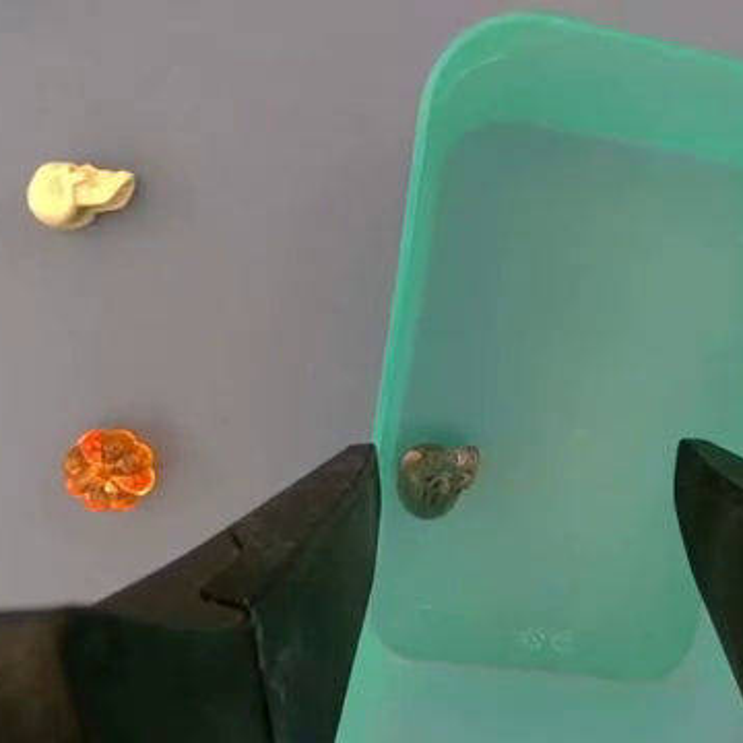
To reach the dark grey trinket starting at the beige skull, which would be the wrong way to move in the image, left or right?
left

Does nudging the beige skull on its left side, as the camera sees it, move it farther or closer, relative to the dark grey trinket?
closer

In OpenGL-style texture coordinates with v = 0 at the bottom of the image, which has the smaller v, the beige skull or the dark grey trinket?
the dark grey trinket

After applying np.flipud to the image, which would appear higher, the dark grey trinket or the beige skull?
the dark grey trinket

